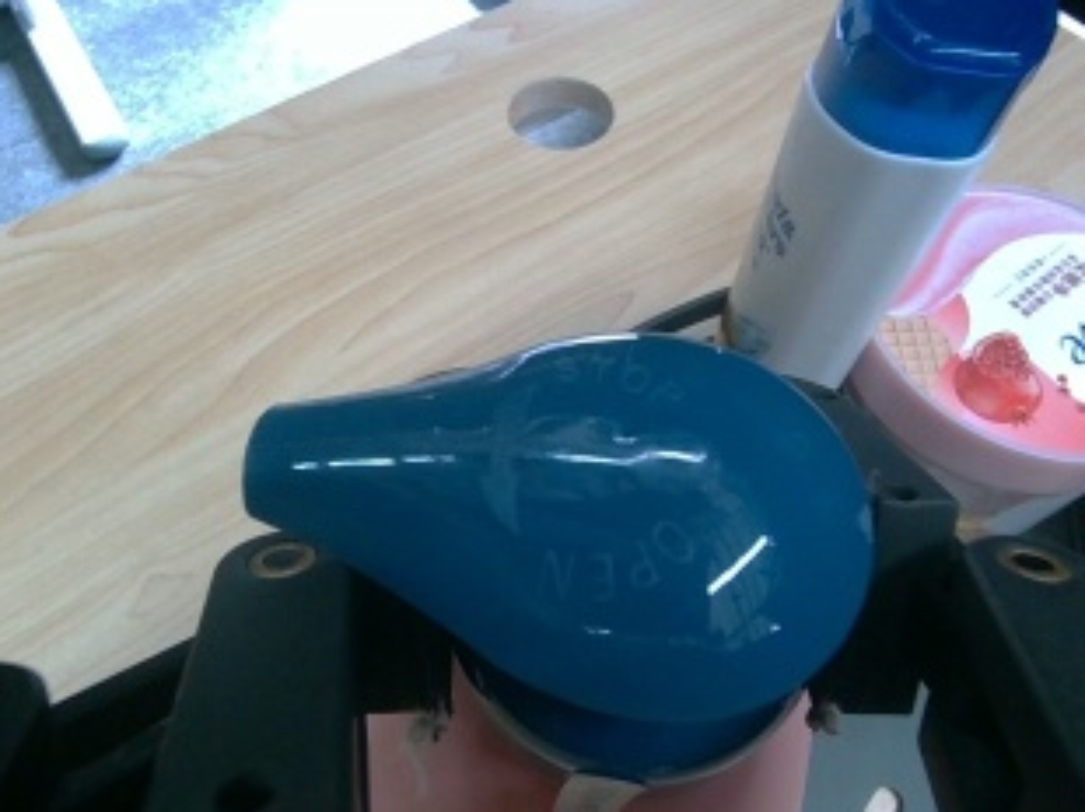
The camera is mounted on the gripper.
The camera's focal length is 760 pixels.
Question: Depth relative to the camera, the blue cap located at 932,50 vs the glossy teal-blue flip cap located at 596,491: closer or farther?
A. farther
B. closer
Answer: A

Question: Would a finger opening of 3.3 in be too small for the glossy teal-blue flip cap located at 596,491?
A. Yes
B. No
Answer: B

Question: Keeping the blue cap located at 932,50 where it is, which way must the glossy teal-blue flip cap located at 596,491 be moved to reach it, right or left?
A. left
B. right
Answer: B

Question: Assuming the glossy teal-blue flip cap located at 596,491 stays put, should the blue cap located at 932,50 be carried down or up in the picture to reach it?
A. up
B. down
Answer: B

